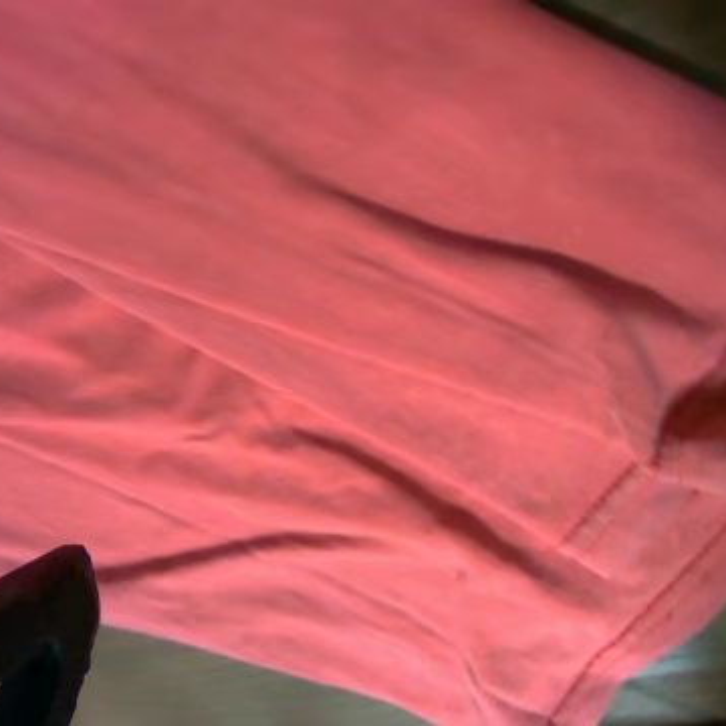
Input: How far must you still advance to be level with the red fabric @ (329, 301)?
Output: 4.0 in
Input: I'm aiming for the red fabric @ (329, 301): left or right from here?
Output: Left
